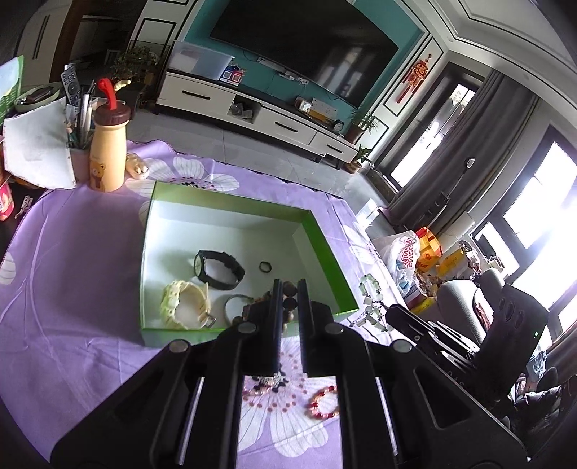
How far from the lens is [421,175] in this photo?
2.05 m

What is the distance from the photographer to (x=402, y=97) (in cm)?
208.1

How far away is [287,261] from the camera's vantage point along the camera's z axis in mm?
393

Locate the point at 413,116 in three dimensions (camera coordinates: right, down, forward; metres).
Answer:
(1.651, -1.488, 2.325)

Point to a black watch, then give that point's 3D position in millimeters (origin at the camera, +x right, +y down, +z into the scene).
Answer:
(216, 269), at (-104, 59, 307)

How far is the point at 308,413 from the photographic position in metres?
0.21

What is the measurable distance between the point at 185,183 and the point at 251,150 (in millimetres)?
1412

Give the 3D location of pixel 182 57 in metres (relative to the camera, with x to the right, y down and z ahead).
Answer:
(-0.775, -1.252, 1.114)

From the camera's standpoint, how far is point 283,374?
0.800 feet

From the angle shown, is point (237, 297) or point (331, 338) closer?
point (331, 338)

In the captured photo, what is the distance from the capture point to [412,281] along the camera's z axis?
1078 mm

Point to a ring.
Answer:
[265,267]

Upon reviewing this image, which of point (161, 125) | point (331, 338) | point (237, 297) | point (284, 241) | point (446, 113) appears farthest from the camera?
point (446, 113)

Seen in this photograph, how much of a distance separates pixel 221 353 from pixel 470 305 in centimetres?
124.3

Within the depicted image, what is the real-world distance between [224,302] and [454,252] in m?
1.73

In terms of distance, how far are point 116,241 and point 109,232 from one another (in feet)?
0.07

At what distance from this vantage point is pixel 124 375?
0.474 ft

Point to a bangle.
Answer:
[234, 307]

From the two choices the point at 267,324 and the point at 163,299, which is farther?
the point at 163,299

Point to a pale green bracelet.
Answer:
(371,301)

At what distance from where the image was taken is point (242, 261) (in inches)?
13.56

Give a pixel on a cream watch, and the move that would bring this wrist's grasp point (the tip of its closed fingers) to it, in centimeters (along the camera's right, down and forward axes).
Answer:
(186, 305), offset (-12.6, 6.0, 11.2)
